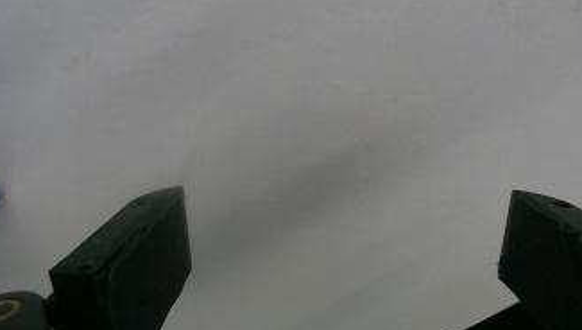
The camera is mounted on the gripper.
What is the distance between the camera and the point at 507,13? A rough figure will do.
140 mm
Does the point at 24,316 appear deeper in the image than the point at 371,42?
no
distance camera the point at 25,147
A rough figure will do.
145 mm
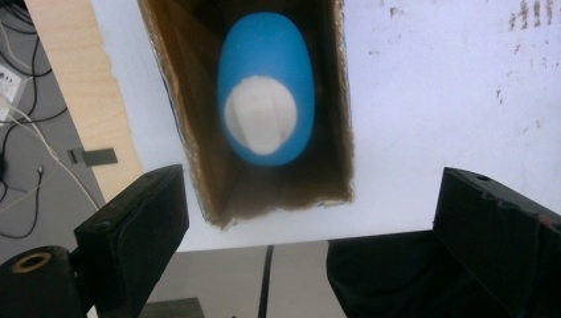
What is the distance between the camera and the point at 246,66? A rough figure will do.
137 mm
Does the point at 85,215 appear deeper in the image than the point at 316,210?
yes
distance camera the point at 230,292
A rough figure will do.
1298 mm
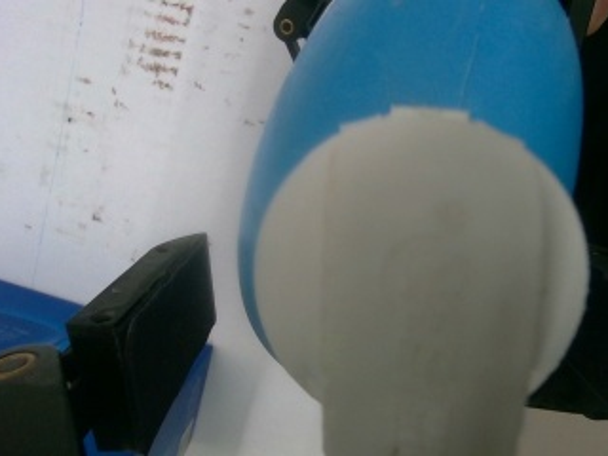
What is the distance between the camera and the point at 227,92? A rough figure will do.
309 mm
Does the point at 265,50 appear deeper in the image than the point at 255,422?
no
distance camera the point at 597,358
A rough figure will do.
75 mm
